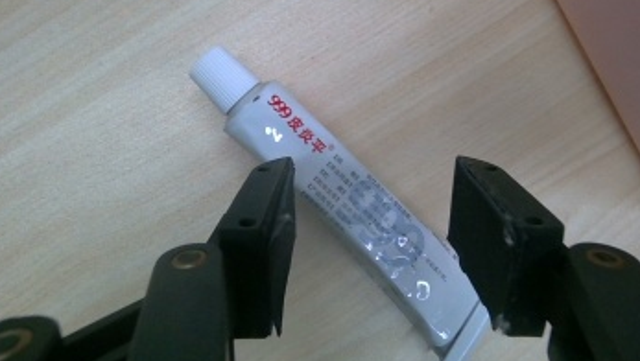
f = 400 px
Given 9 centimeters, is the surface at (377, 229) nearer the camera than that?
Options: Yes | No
No
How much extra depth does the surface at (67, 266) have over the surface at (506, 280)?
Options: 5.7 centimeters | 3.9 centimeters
5.7 centimeters
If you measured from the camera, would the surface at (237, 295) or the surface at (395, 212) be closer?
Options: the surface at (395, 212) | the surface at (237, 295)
the surface at (237, 295)
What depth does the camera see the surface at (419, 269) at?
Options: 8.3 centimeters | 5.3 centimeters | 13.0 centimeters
13.0 centimeters
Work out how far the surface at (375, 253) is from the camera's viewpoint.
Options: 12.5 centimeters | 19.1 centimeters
12.5 centimeters
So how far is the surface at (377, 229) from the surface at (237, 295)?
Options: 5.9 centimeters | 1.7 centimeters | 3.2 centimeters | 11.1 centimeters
5.9 centimeters
